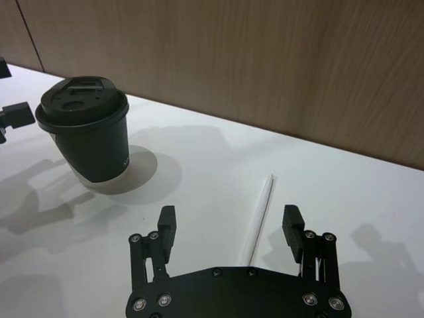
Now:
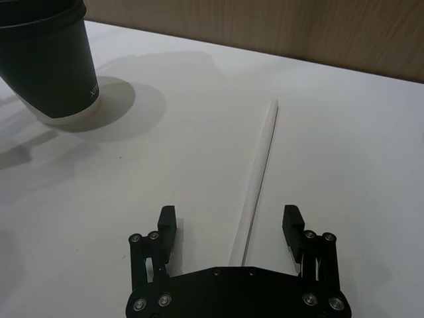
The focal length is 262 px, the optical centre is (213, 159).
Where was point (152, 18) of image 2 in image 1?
[174, 96]
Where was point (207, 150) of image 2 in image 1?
[212, 216]
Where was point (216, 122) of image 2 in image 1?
[221, 191]
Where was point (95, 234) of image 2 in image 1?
[120, 283]
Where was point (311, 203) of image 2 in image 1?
[294, 267]
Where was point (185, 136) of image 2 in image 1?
[195, 203]
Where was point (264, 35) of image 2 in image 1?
[265, 116]
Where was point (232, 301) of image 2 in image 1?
on the gripper
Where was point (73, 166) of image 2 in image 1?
[106, 224]
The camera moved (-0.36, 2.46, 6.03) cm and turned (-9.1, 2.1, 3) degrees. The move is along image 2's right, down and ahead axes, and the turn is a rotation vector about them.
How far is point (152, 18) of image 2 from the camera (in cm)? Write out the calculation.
Same point in image 1: (174, 96)
Lens distortion: small
Without the rotation = (174, 96) rotated by (9.1, -2.1, -3) degrees = (157, 52)
Parallax in y = 52 - 18 = 34 px
Pixels from centre = 52 - 159 = -107 px
Depth = (focal length * move down - pixels from centre * move ahead) / parallax = (262 * 2.46 - (-107) * 6.03) / 34 = (644.52 - (-645.21)) / 34 = 1289.73 / 34 = 37.9 cm
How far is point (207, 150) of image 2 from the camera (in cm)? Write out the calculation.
Same point in image 1: (212, 216)
Lens distortion: small
Without the rotation = (212, 216) rotated by (9.1, -2.1, -3) degrees = (204, 174)
Parallax in y = 174 - 150 = 24 px
Pixels from centre = 174 - 159 = 15 px
Depth = (focal length * move down - pixels from centre * move ahead) / parallax = (262 * 2.46 - 15 * 6.03) / 24 = (644.52 - 90.45) / 24 = 554.07 / 24 = 23.1 cm
